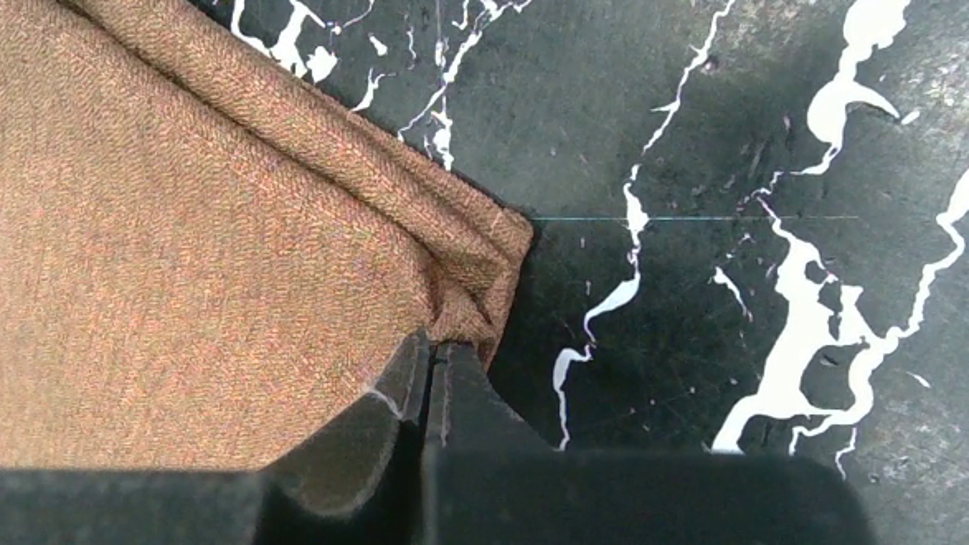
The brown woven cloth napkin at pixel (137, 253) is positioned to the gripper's left.
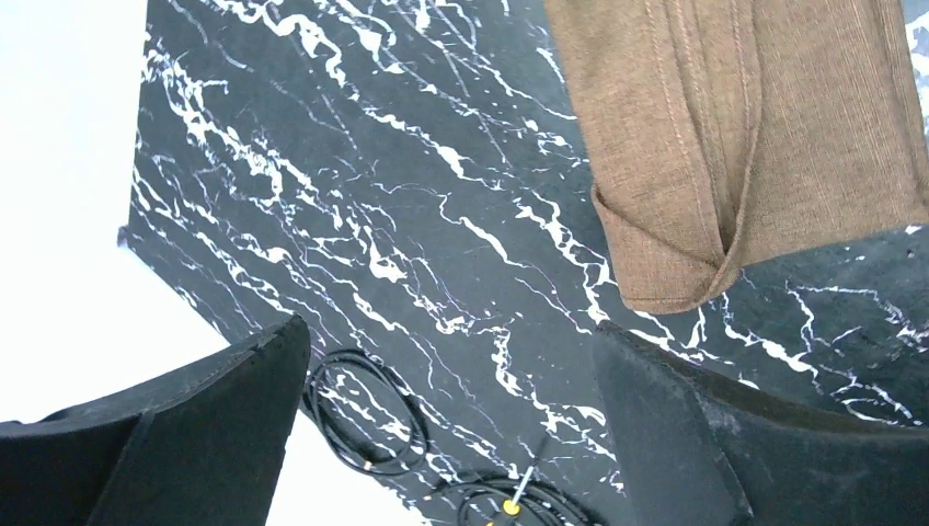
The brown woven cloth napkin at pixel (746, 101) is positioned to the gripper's right.
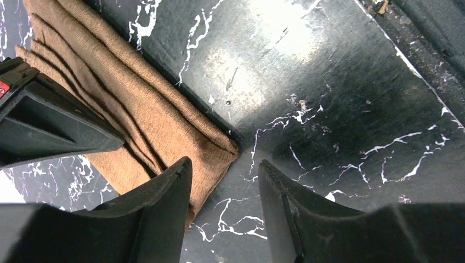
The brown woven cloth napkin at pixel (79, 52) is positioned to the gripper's left.
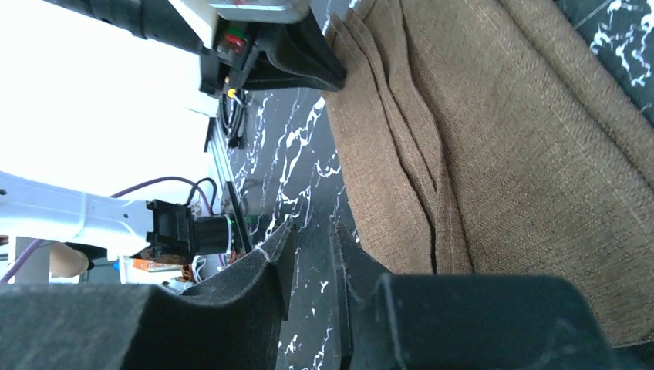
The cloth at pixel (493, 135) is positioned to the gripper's right.
